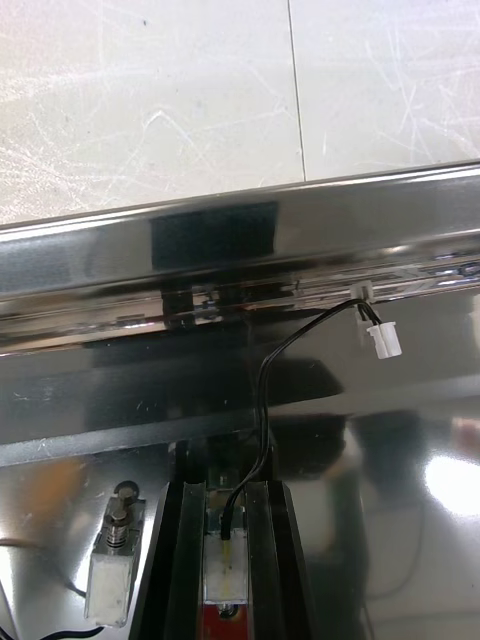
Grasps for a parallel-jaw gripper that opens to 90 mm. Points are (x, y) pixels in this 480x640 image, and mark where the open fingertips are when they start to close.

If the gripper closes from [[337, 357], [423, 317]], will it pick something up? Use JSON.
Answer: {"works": true}

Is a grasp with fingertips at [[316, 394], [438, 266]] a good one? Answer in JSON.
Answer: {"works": false, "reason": "blocked"}

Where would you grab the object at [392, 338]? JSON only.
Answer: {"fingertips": [[337, 348], [417, 311]]}

